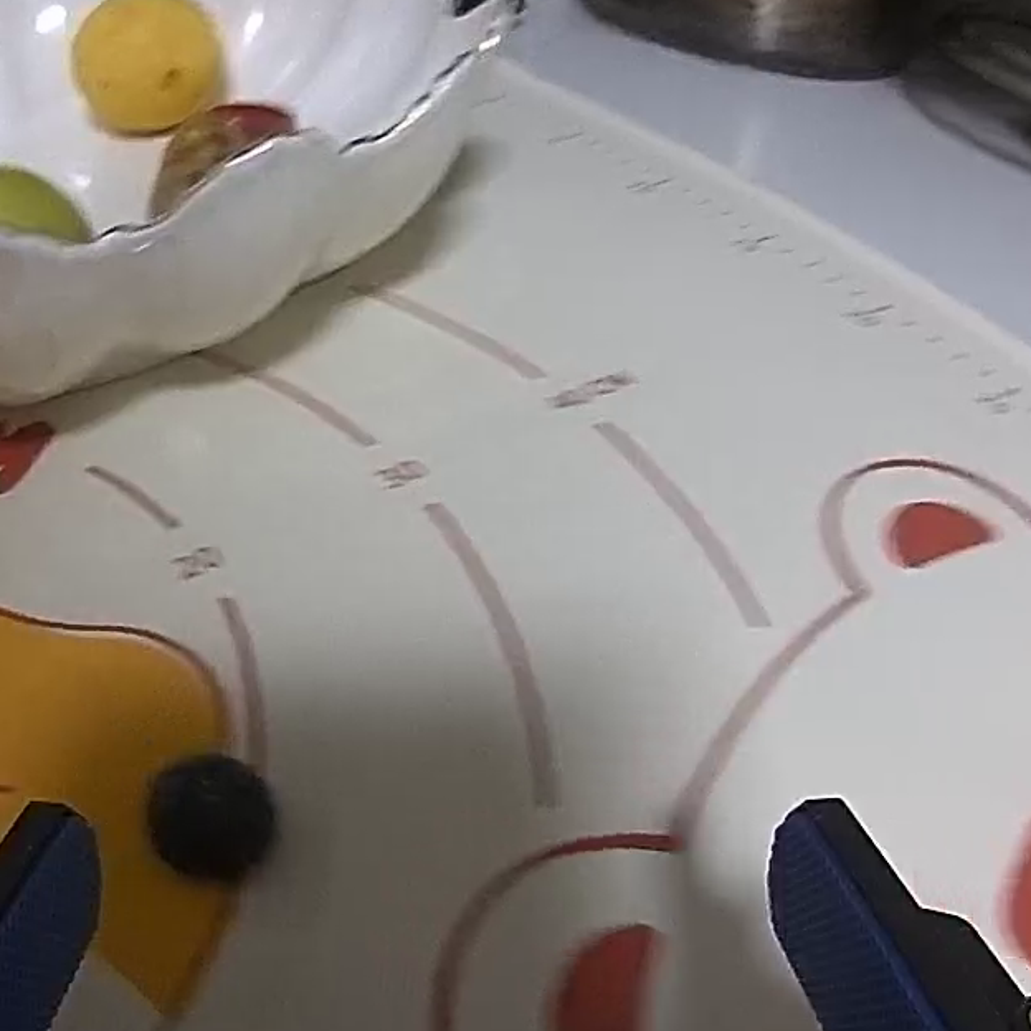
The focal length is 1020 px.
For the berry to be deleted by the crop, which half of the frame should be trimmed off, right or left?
Left.
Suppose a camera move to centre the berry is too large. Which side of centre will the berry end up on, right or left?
Right.
